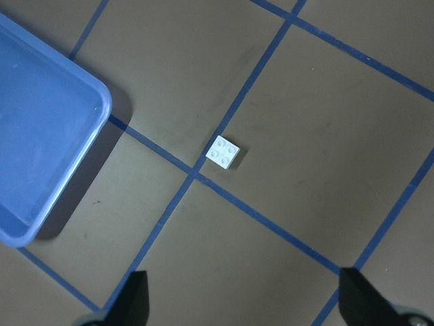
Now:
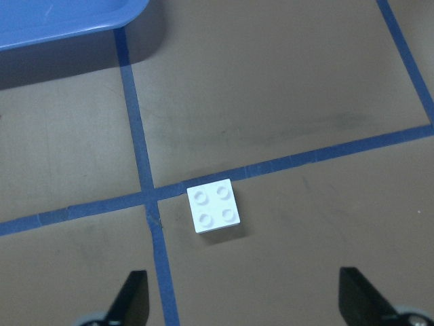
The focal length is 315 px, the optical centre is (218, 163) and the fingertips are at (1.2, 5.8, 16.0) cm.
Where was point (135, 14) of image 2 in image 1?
[110, 103]
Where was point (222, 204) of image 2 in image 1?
[225, 148]
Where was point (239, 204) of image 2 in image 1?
[232, 141]
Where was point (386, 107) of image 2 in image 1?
[256, 32]
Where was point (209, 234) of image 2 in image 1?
[232, 164]
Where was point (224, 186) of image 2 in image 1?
[219, 140]
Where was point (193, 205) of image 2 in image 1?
[214, 159]
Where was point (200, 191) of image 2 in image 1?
[211, 151]
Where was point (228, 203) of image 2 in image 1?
[227, 145]
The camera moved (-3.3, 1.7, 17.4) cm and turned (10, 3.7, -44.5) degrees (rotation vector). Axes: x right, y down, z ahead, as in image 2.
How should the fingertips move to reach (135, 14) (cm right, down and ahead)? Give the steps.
Match in image 1: (110, 103)
Lens distortion: small
Corrected for the turn = (110, 103) rotated by (-10, -3.7, 44.5) degrees = (146, 89)
Parallax in y = 89 - 14 = 75 px
Pixels from centre = 89 - 163 = -74 px
Depth = (focal length × move down - pixels from centre × move ahead) / parallax = (315 × 1.7 - (-74) × 17.4) / 75 = (535.5 - (-1287.6)) / 75 = 1823.1 / 75 = 24.3 cm
Right of the camera = (x - centre x) × depth / focal length = (135 - 218) × 24.3 / 315 = -6.4 cm
Down from the camera = (y - centre y) × depth / focal length = (14 - 163) × 24.3 / 315 = -11.5 cm
Offset = (right, down, depth) - fingertips = (-6.4, -11.5, 24.3) - (1.2, 5.8, 16.0) = (-7.6, -17.3, 8.3) cm
Between the fingers? no
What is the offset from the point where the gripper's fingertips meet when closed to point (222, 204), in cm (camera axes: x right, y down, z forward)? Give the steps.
Match in image 1: (225, 148)
Lens distortion: small, but there's too little parallax to triangulate reliably
Estimated depth ≈ 21.9 cm
Right of the camera = (x - centre x) × depth / focal length = (222 - 218) × 21.9 / 315 = 0.3 cm
Down from the camera = (y - centre y) × depth / focal length = (204 - 163) × 21.9 / 315 = 2.9 cm
Offset = (right, down, depth) - fingertips = (0.3, 2.9, 21.9) - (1.2, 5.8, 16.0) = (-0.9, -2.9, 5.9) cm
Between the fingers? no
